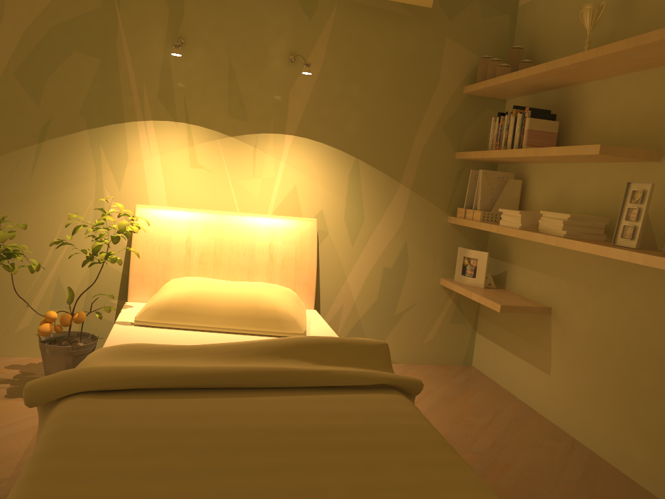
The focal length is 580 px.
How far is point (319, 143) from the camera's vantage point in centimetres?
339

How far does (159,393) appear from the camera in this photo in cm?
179

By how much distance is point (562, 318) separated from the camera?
9.69 feet

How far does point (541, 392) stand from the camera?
3.08 metres

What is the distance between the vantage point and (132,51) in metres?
3.09

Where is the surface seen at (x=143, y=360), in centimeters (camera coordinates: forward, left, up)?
(206, 67, -40)

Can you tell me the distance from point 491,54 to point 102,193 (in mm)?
2449

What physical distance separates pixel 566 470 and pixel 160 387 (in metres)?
1.75

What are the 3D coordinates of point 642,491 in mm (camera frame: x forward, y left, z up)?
(2340, -1260, -983)

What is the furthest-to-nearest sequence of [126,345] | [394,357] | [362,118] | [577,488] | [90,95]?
[394,357] > [362,118] > [90,95] > [577,488] > [126,345]

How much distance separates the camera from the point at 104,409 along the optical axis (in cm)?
163

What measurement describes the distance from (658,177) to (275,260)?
1.93m

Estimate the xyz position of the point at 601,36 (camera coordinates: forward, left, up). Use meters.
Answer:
(2.80, -1.31, 1.04)

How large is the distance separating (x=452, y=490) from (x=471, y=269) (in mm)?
2243

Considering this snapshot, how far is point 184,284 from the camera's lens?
2847mm

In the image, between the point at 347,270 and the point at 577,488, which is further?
the point at 347,270

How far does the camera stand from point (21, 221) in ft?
10.1

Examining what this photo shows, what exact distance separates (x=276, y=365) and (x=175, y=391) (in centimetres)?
44

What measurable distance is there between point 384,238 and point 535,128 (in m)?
1.10

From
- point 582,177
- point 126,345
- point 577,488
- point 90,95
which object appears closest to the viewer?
point 126,345

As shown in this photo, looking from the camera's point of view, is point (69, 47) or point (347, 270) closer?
point (69, 47)

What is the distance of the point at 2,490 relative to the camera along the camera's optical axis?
1921 mm

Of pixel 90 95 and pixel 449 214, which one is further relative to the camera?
pixel 449 214
